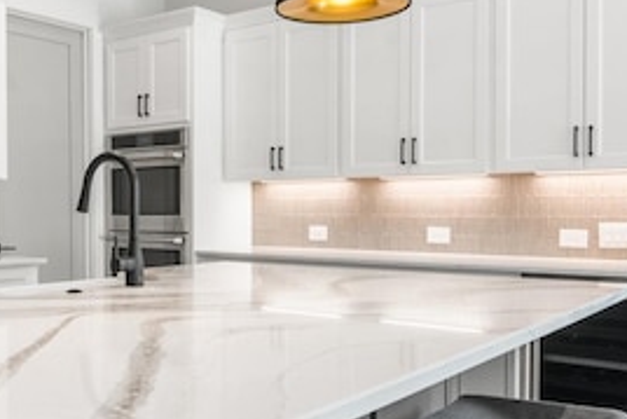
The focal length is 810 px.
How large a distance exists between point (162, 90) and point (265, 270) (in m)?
2.41

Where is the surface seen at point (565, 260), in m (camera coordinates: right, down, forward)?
(1.23, 0.27, 4.34)

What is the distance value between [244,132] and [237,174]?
27cm

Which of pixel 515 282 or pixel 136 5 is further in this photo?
pixel 136 5

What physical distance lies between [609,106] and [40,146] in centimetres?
327

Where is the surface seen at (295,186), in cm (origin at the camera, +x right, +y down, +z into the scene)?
(-14, -15, 544)

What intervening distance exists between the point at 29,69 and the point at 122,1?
3.32ft

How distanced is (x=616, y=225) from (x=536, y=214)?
0.39 metres

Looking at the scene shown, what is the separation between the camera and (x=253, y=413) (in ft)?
3.13

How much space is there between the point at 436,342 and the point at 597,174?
3.22 meters

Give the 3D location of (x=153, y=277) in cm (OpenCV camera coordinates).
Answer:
(-55, 23, 270)

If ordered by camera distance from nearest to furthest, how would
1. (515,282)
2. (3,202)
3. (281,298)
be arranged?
(281,298)
(515,282)
(3,202)

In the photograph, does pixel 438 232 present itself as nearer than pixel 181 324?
No

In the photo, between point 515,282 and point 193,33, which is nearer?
point 515,282

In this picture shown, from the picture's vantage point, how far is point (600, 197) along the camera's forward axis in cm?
448

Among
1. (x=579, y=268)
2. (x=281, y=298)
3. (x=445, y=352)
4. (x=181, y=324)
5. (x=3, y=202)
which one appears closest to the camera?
(x=445, y=352)

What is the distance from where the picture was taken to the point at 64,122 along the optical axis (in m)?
5.26

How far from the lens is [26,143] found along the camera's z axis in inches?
196

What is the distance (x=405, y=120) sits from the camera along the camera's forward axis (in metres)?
4.66

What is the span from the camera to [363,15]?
287cm

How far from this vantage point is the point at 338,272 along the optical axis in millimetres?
3083

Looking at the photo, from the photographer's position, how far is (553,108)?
425cm

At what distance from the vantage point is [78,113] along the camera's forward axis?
535 centimetres
